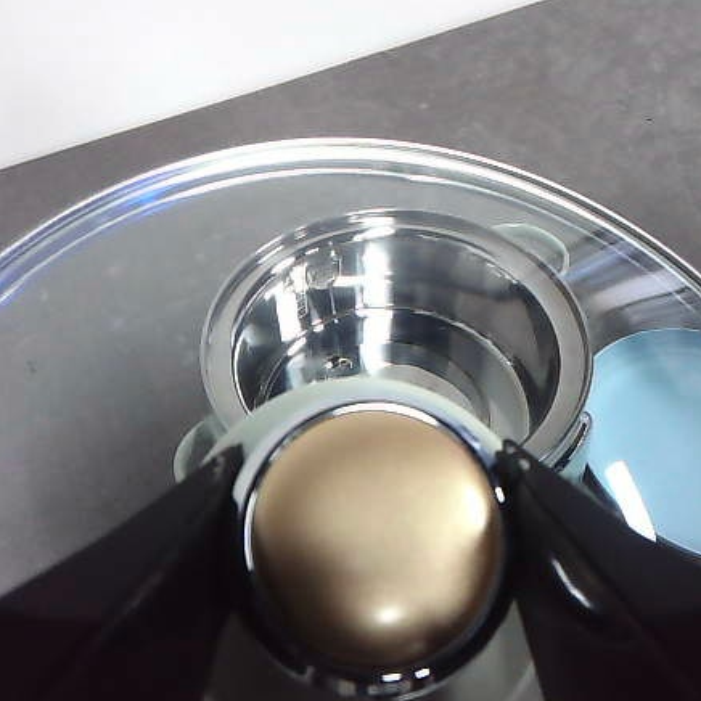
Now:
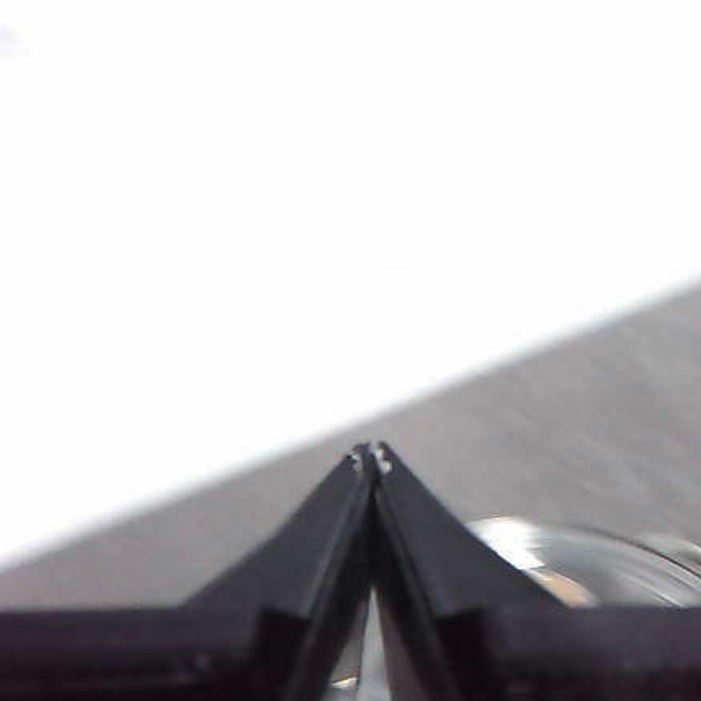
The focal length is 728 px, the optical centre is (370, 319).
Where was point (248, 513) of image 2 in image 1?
hidden
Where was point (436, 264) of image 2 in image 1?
out of view
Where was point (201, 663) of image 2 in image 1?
on the gripper
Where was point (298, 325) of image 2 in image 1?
out of view
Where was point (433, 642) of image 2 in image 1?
on the gripper
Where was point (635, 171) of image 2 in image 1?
out of view
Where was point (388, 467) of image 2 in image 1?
on the gripper
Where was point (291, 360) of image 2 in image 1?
[181, 16]
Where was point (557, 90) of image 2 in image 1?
out of view
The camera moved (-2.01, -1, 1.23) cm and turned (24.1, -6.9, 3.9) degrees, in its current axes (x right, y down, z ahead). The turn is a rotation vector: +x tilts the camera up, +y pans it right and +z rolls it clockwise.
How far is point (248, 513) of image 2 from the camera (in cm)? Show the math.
Match in image 1: hidden, so can't triangulate
Depth by eye ≈ 78.6 cm
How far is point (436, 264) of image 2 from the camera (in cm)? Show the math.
Match in image 1: out of view, so can't triangulate
Depth by eye ≈ 93.0 cm
